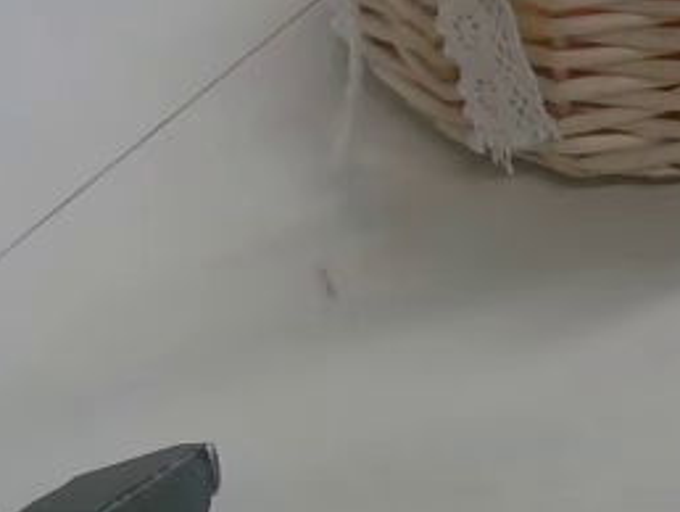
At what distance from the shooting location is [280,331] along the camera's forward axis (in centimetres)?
30.0

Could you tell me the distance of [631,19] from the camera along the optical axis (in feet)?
0.850

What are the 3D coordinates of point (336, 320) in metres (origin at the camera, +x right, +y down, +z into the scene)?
(-0.001, 0.019, 0.298)

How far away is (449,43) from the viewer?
281 mm

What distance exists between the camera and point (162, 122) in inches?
14.75

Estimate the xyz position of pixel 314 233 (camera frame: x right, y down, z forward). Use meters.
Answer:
(-0.007, -0.006, 0.323)

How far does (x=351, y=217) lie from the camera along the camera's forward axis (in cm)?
32.5

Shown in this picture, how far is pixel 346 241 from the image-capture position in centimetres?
31.9

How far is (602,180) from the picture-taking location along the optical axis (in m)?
0.313

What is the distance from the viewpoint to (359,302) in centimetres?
30.1

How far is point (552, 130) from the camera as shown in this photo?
0.284 meters

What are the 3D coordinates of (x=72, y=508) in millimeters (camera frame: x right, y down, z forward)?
(-20, 19, 79)

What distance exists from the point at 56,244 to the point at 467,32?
0.494 ft
